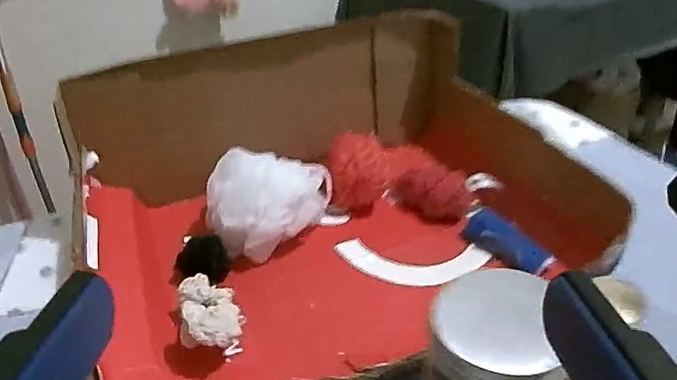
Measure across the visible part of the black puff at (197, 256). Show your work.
Real size ~ 3.9 cm
Edges: (178, 253), (230, 262)
Size in pixels = sqrt((230 - 178)**2 + (262 - 253)**2) = 53 px
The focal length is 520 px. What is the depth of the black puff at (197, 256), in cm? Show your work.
Depth = focal length * real size / size in pixels = 520 * 3.9 / 53 = 38.3 cm
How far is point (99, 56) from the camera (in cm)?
129.7
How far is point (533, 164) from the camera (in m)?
0.411
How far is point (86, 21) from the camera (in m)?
1.243
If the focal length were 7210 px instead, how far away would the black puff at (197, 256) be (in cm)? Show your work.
Depth = focal length * real size / size in pixels = 7210 * 3.9 / 53 = 530.5 cm
